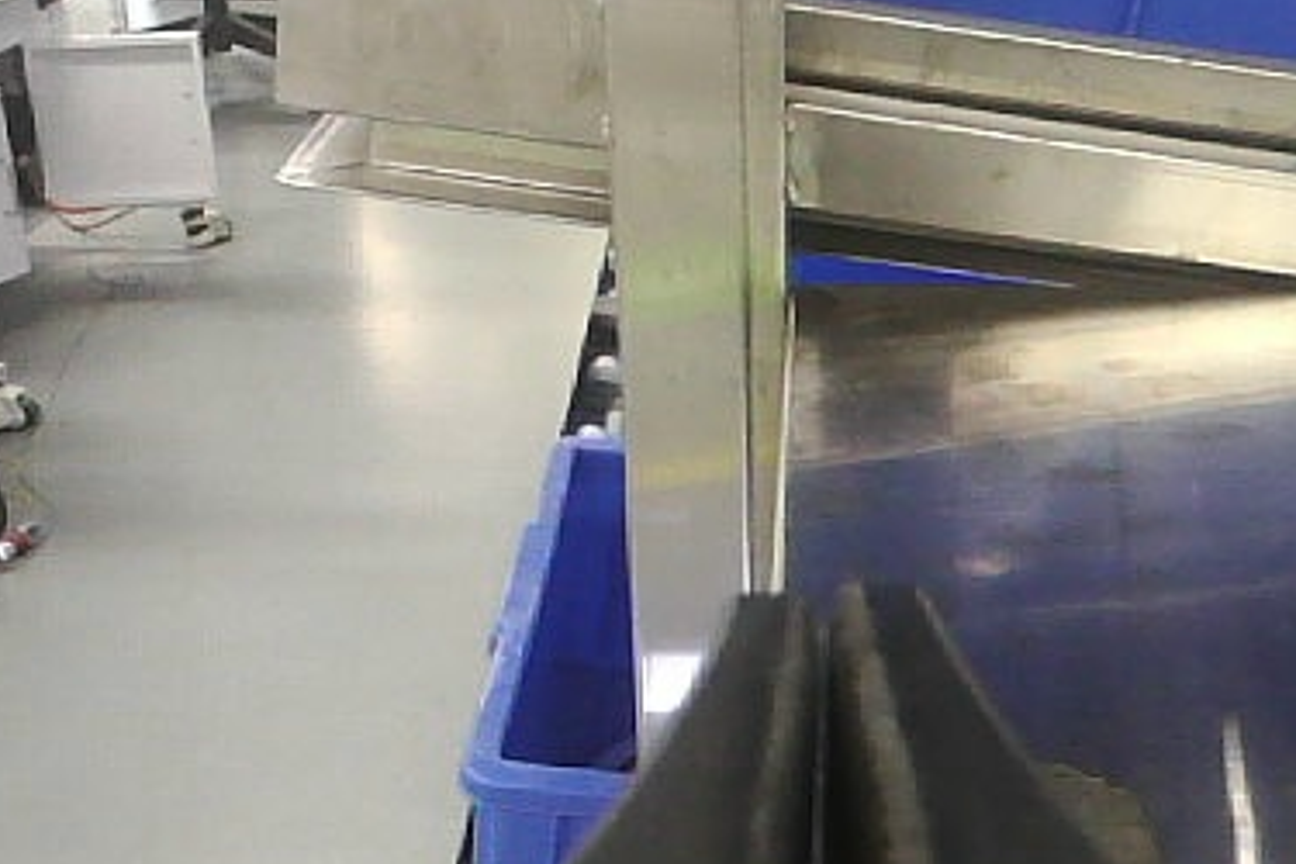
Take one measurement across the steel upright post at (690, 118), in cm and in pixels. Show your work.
Real span ≈ 6.2 cm
Edges: (610, 119), (783, 117)
Span in pixels = √((783 - 610)² + (119 - 117)²) = 173 px
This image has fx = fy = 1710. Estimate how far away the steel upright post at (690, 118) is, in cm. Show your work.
Depth = focal length × real span / span in pixels = 1710 × 6.2 / 173 = 61.3 cm
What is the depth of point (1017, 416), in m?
0.55
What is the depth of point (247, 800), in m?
1.58
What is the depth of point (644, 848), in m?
0.09
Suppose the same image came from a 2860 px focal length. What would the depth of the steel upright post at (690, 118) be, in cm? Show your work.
Depth = focal length × real span / span in pixels = 2860 × 6.2 / 173 = 102.5 cm
